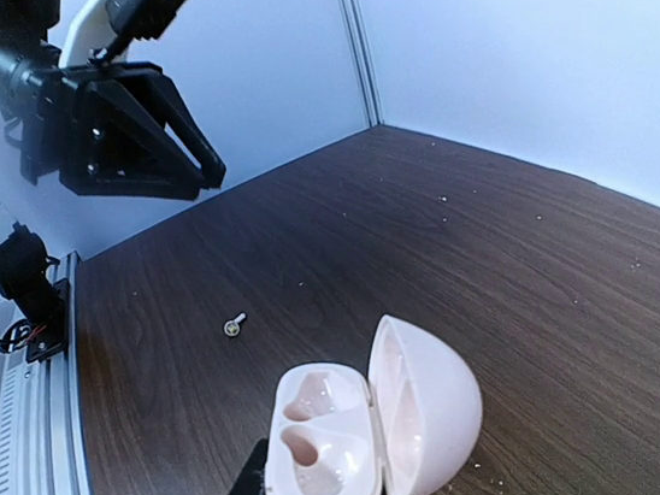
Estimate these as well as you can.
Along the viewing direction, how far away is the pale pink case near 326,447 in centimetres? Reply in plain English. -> The z-distance from the camera to the pale pink case near 326,447 is 7.4 cm.
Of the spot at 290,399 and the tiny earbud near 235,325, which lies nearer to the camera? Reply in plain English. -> Of the spot at 290,399 and the tiny earbud near 235,325, the camera is closer to the spot at 290,399.
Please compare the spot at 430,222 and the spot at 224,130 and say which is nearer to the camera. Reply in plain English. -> Measured from the camera, the closer of the spot at 430,222 and the spot at 224,130 is the spot at 430,222.
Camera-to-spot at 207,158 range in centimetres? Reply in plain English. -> The range from the camera to the spot at 207,158 is 21.3 cm.
